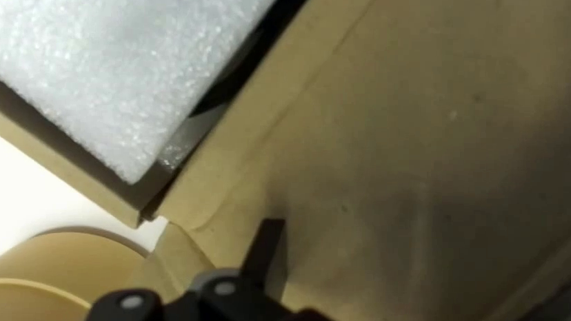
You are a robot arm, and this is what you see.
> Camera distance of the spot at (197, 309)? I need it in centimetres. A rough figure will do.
11 cm
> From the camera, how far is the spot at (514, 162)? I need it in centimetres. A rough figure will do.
12 cm
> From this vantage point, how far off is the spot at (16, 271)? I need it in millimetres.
196 mm
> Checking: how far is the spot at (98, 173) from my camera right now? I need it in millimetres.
152 mm
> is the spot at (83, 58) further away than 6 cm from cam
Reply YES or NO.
YES
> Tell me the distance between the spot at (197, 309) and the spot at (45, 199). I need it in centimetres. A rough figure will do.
14 cm
